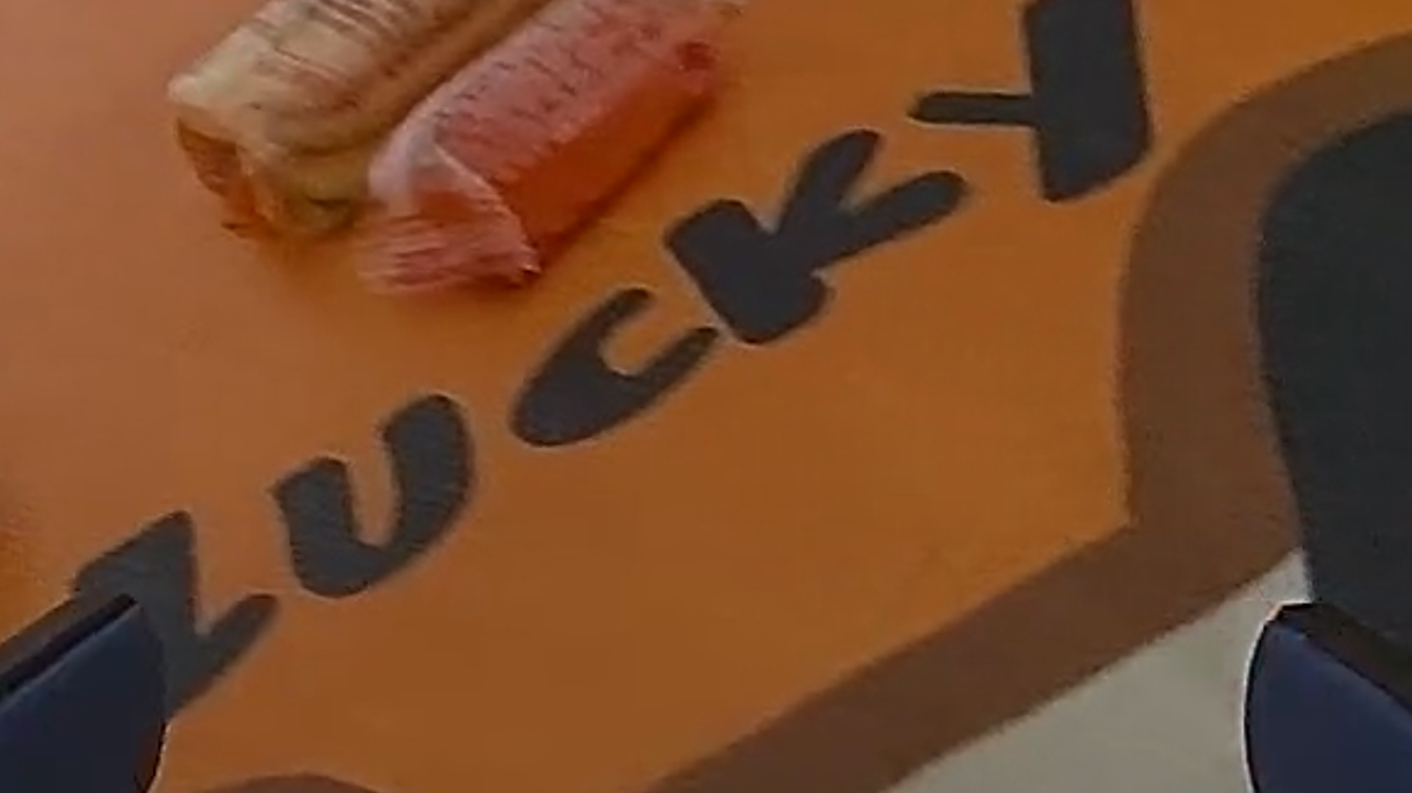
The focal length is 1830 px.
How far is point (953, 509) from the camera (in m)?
0.197
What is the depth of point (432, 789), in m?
0.196
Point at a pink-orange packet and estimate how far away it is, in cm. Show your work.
Location: (551, 120)
Edges: (495, 48), (627, 181)
Span in pixels = √((627 − 495)² + (181 − 48)²) = 187 px
True span ≈ 2.7 cm
Distance = focal length × true span / span in pixels = 1830 × 2.7 / 187 = 26.4 cm
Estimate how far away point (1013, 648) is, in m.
0.180
